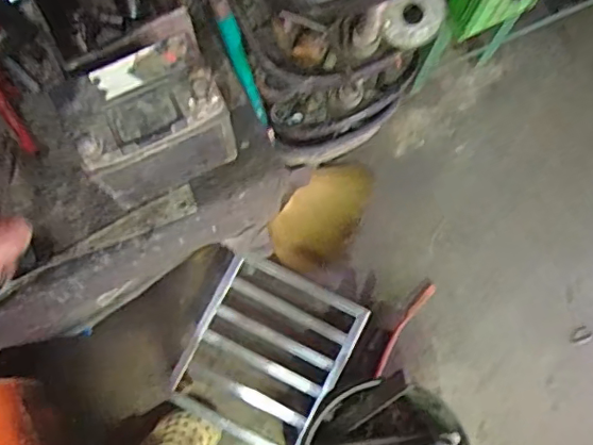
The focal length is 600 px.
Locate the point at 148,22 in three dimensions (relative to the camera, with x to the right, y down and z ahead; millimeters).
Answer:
(-212, -284, 852)

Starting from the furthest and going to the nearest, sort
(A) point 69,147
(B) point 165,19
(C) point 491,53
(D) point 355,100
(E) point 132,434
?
(C) point 491,53
(E) point 132,434
(D) point 355,100
(A) point 69,147
(B) point 165,19

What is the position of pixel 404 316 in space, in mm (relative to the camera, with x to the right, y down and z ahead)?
(254, 222, 1407)

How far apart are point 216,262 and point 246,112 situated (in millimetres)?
587

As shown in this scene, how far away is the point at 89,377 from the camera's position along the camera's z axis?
1369 mm

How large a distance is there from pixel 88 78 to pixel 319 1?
30.0 cm

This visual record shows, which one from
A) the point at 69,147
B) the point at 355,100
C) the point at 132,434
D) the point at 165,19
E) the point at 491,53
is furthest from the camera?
the point at 491,53

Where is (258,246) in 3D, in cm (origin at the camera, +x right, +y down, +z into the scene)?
(-8.0, 5.1, 126.3)

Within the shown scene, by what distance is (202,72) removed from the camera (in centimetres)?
73.3

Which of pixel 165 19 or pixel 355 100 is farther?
pixel 355 100

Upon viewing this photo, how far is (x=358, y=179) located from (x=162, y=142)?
31.41 inches

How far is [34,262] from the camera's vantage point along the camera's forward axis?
2.962 ft

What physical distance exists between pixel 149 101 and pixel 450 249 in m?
0.971

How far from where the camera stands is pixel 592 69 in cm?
154.4

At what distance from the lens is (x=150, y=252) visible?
929 mm

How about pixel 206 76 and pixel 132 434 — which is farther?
pixel 132 434

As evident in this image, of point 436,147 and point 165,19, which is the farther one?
point 436,147

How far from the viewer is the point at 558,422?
1.347 m

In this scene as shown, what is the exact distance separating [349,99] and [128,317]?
0.733 metres

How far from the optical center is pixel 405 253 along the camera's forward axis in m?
1.504

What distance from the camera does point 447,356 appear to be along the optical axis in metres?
1.426

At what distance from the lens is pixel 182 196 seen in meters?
0.931

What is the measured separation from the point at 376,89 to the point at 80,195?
583mm
